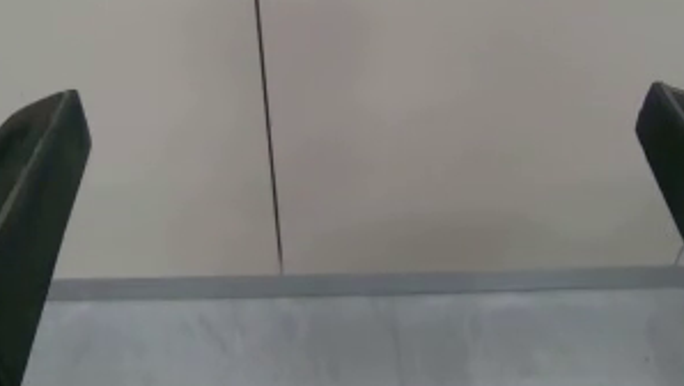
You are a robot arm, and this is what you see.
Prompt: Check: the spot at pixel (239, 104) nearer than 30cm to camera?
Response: No

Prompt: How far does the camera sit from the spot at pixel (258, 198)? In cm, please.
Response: 68.9

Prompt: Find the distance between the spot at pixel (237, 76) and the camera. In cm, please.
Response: 58.4

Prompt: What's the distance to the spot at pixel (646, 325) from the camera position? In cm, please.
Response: 85.8

